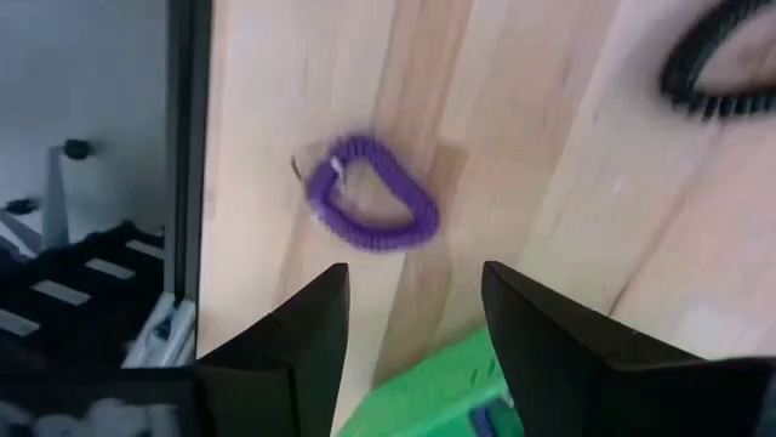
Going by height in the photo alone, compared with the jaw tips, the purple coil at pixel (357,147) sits higher.
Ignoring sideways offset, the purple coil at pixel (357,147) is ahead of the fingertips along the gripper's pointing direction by 5.3cm.
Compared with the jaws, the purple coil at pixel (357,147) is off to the left.
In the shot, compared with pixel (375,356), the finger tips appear higher.
